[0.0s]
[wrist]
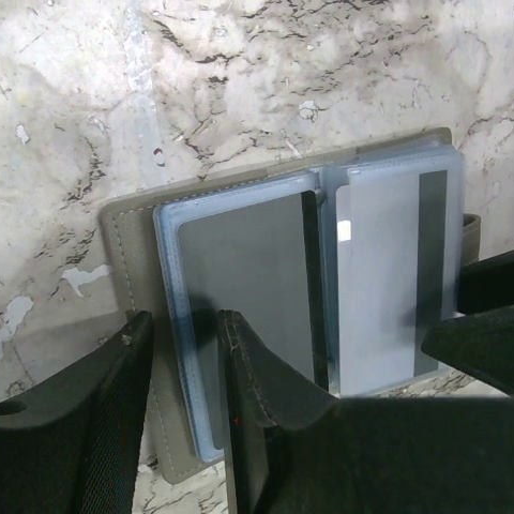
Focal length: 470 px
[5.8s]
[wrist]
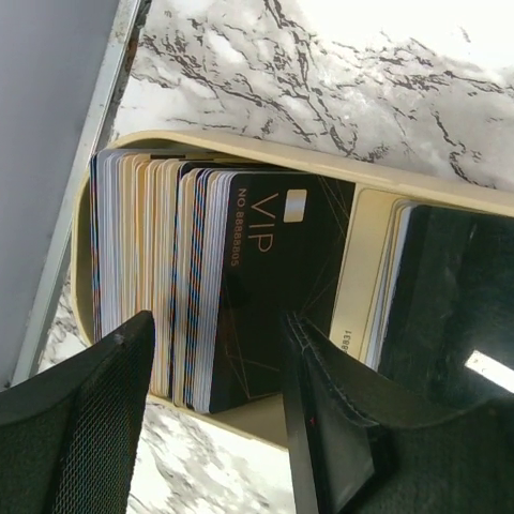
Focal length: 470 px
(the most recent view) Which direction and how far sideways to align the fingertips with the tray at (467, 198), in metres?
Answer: Approximately 0.067 m right.
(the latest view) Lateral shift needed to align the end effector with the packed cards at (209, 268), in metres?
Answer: For the packed cards at (209, 268): 0.002 m left.
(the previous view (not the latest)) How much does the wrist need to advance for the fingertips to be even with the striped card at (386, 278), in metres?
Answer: 0.029 m in the pointing direction.
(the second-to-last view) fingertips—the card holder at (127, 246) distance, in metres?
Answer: Roughly 0.030 m.
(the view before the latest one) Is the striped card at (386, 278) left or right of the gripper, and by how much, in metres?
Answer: About 0.078 m right.
